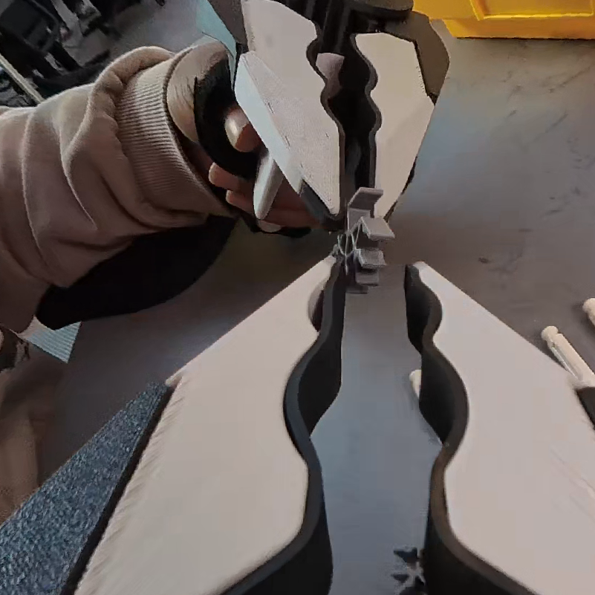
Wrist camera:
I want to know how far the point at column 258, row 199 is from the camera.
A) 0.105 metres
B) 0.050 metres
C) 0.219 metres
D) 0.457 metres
C)
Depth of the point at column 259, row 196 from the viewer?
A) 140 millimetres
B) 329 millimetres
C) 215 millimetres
C)
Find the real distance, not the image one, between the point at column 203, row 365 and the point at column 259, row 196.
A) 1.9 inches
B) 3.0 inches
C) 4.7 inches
C)
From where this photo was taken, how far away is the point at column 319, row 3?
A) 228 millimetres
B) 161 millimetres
A)
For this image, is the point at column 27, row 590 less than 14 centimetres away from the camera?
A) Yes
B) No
A)
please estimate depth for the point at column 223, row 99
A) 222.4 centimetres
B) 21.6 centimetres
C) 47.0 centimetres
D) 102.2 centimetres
B)
